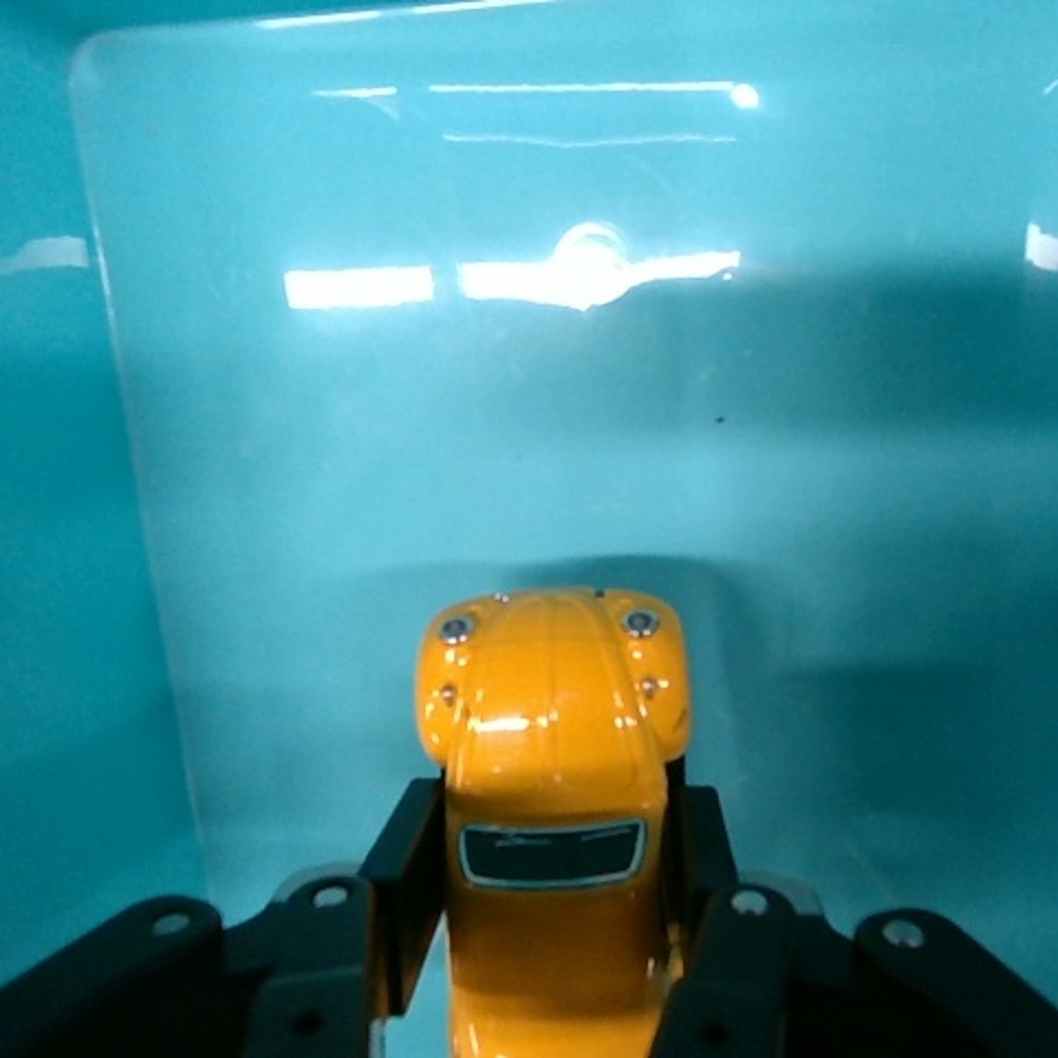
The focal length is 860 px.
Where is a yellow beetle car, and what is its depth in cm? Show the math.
Pixel: (552, 693)
Opposite edges: (446, 823), (662, 823)
Span in the image = 662 − 446 = 216 px
Actual span ≈ 3.4 cm
Distance from the camera = focal length × actual span ÷ span in the image = 860 × 3.4 ÷ 216 = 13.5 cm
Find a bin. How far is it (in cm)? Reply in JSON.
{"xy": [865, 331], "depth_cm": 17.1}
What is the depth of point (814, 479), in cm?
18.0
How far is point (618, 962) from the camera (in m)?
0.13
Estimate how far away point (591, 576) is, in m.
0.19
